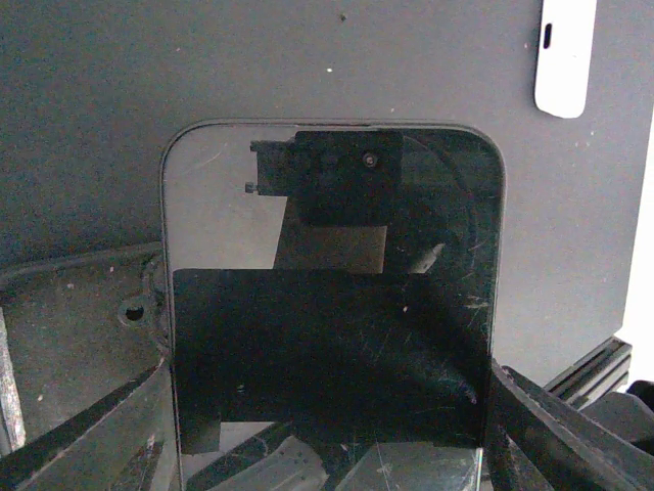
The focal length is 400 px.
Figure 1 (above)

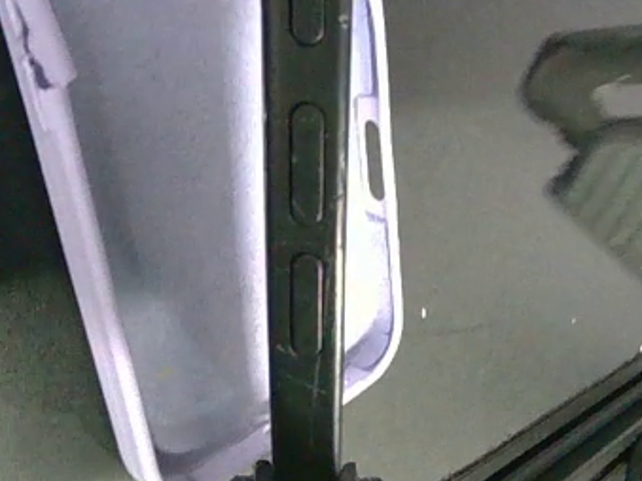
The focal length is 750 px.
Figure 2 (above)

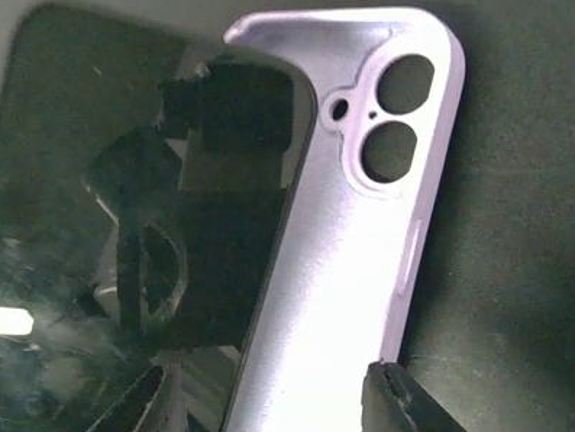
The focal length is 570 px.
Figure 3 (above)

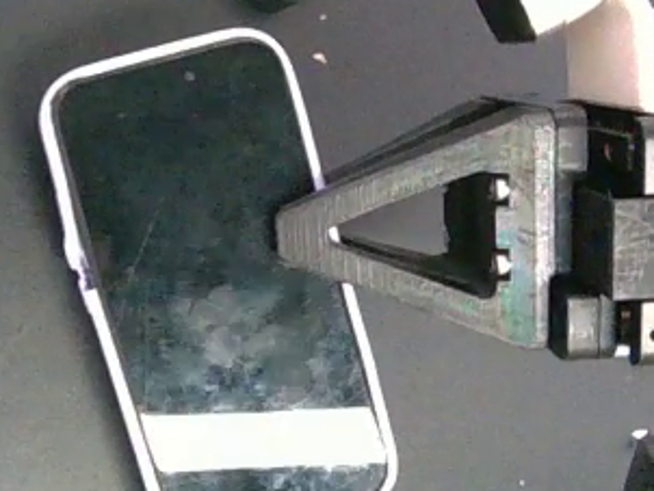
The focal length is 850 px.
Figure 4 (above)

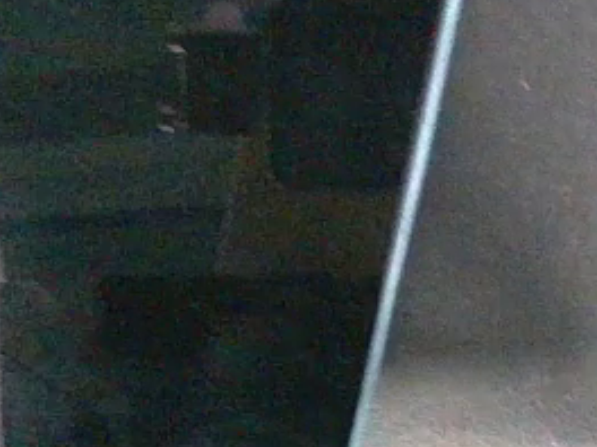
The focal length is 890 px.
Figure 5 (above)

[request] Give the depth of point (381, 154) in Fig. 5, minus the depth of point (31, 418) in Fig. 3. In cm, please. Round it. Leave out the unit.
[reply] -4
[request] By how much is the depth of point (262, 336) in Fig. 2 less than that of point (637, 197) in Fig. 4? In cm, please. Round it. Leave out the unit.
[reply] 5
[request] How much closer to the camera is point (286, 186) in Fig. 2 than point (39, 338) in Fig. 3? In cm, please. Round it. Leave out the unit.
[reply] 6
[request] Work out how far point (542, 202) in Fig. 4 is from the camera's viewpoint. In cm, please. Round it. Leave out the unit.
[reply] 24
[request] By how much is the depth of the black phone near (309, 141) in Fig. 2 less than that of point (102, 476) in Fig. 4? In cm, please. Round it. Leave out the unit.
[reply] 18
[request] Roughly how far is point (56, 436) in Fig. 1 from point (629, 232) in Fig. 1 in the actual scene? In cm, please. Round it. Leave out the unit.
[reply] 65
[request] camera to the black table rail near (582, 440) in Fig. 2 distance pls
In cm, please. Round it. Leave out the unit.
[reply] 34
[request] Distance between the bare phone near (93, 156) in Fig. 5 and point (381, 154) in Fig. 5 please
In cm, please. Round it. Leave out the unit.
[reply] 3
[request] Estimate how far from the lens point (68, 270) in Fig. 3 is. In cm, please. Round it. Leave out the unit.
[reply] 13
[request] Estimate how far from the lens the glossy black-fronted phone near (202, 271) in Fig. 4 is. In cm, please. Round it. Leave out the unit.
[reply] 25
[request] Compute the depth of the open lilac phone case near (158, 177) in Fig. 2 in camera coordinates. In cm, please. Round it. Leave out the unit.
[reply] 14
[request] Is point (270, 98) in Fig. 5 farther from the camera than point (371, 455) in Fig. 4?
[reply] nope
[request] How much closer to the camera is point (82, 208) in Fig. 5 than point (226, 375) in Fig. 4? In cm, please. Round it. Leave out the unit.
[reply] 16
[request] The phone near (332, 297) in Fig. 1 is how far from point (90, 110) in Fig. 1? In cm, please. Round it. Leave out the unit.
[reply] 11
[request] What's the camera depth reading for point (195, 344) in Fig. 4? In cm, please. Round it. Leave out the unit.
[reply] 25
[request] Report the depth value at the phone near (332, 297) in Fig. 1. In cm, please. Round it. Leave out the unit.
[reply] 9
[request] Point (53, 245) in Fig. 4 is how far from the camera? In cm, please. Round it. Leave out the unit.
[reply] 24
